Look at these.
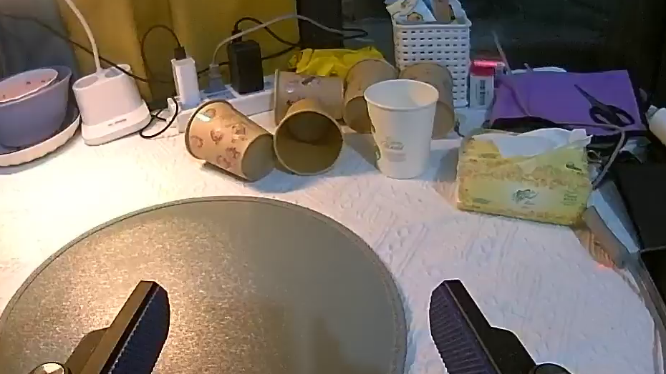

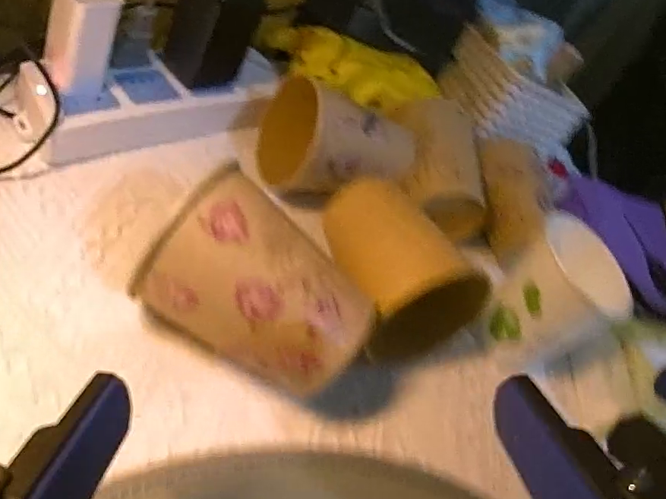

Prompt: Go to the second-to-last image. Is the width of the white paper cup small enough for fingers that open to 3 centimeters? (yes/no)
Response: No.

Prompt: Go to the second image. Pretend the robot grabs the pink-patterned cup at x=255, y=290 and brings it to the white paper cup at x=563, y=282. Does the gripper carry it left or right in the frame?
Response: right

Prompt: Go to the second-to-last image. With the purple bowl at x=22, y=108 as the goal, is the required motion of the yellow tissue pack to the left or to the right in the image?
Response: left

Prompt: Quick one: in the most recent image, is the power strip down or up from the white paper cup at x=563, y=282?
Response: up

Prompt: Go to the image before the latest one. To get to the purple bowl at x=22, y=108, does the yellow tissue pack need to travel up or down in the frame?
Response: up

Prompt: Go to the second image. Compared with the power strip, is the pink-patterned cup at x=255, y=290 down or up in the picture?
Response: down

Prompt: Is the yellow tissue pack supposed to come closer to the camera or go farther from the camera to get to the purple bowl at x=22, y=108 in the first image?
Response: farther

